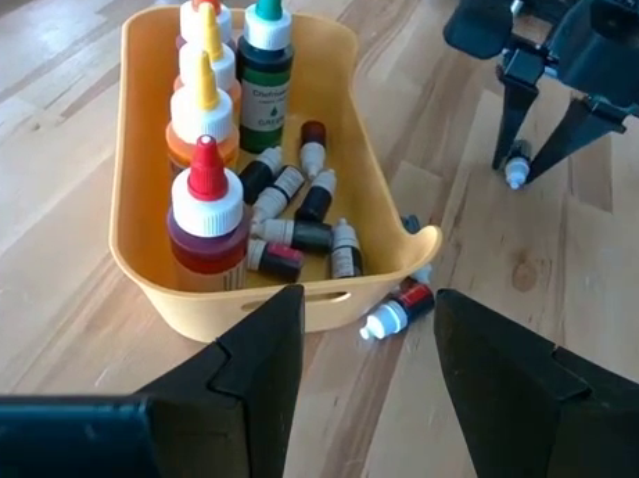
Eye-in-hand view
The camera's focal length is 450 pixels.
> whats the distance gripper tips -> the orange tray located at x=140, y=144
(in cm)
About 17.3 cm
